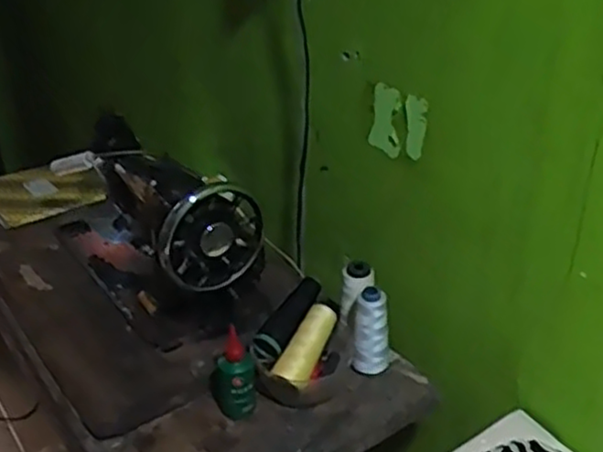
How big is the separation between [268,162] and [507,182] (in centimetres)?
49.4

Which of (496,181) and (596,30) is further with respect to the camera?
(496,181)

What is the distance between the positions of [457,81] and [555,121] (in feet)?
0.46

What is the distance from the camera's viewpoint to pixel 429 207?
87.0cm

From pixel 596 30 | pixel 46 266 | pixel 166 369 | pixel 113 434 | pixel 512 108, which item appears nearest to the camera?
pixel 596 30

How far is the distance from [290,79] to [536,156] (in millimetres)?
420

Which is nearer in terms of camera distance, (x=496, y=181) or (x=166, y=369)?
(x=496, y=181)

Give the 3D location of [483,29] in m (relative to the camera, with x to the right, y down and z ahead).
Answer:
(0.187, -0.201, 0.748)

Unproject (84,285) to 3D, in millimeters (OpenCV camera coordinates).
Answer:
(-322, 88, 1076)

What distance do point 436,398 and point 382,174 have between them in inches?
11.34

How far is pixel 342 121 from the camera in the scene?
3.110 ft

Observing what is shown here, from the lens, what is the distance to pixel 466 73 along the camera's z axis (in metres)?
0.79

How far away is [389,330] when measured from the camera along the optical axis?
0.91m

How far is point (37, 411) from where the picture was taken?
1.96 metres

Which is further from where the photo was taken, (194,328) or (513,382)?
(194,328)

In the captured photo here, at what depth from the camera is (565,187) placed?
699 millimetres

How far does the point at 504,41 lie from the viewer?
729 millimetres

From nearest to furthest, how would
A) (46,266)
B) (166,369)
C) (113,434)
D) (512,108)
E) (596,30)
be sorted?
(596,30) → (512,108) → (113,434) → (166,369) → (46,266)

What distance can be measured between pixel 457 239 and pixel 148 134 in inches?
32.73

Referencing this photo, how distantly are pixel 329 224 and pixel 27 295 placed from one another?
0.45 m

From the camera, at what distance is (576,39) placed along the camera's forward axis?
2.132 feet

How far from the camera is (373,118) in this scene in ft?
2.99

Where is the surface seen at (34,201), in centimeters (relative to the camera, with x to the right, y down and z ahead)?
(-49.0, -4.4, 132.7)
